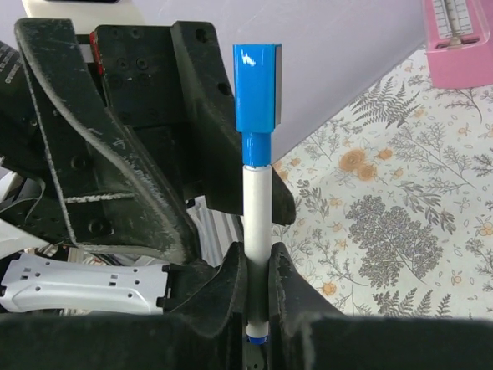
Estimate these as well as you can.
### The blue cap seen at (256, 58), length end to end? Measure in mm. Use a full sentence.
Measured end to end, the blue cap seen at (256, 58) is approximately 34 mm.

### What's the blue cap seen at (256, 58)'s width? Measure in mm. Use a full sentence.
The width of the blue cap seen at (256, 58) is 12 mm.

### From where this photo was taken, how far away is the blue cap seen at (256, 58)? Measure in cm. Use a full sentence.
The blue cap seen at (256, 58) lies at roughly 10 cm from the camera.

